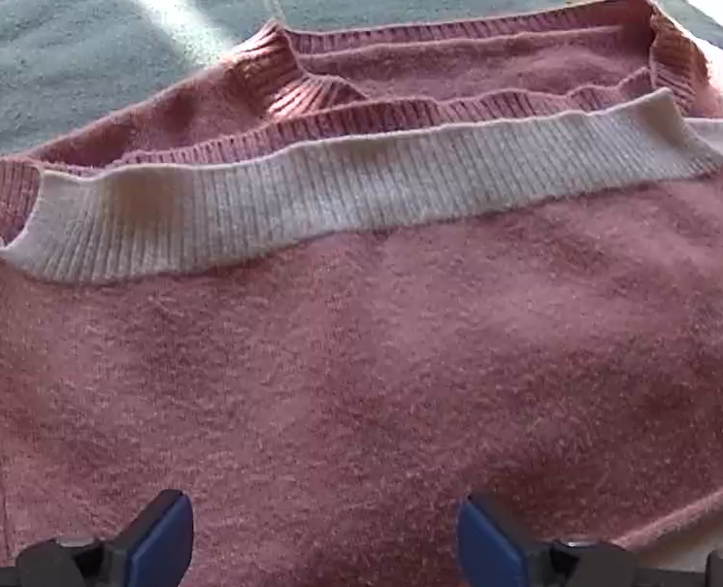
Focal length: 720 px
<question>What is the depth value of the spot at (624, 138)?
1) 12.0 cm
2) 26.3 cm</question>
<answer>2</answer>
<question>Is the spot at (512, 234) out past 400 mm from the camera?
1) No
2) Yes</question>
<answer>1</answer>
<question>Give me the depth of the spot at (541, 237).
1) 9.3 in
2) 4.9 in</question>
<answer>1</answer>
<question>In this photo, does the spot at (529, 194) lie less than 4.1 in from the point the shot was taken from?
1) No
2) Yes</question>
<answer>1</answer>
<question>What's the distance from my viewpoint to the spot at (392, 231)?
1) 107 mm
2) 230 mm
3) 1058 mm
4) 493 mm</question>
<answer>2</answer>
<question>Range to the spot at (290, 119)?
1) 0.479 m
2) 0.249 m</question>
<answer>2</answer>
